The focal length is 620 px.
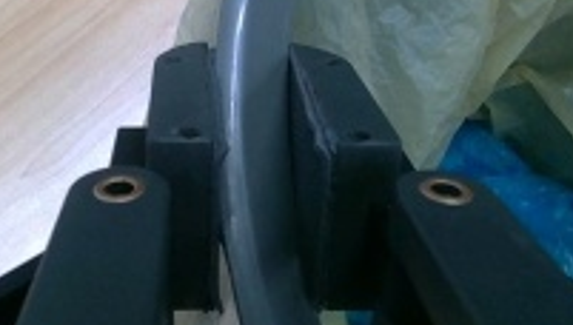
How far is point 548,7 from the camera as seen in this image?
0.226 metres

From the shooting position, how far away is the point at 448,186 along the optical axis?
8.2 centimetres

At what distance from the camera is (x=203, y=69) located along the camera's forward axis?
9.8 cm

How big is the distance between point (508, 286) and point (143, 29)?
389mm

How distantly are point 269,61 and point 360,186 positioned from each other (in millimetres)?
29

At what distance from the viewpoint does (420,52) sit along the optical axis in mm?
201

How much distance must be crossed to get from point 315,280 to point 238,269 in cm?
1.1

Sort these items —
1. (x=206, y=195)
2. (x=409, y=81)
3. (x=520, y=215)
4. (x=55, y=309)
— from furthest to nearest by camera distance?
1. (x=520, y=215)
2. (x=409, y=81)
3. (x=206, y=195)
4. (x=55, y=309)

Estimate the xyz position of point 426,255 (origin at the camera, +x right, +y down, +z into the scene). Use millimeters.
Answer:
(15, 10, 71)

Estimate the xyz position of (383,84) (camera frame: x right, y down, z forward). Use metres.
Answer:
(0.030, -0.025, 0.201)

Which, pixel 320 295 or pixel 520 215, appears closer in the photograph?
pixel 320 295

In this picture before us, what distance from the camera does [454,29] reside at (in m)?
0.201

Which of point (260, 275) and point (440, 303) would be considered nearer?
point (440, 303)

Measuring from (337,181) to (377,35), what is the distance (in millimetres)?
118

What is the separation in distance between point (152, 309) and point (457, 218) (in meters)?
0.037

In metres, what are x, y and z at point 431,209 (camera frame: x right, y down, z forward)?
(0.017, 0.005, 0.077)

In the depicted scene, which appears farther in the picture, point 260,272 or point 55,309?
point 260,272

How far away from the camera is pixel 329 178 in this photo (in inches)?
3.27

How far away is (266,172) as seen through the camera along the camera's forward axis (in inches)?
3.79

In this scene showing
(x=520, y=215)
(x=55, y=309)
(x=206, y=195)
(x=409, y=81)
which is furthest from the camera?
(x=520, y=215)

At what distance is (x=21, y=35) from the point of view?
0.396 meters

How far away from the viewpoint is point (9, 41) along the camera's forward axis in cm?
39.3

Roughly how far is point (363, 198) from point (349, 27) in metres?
0.108
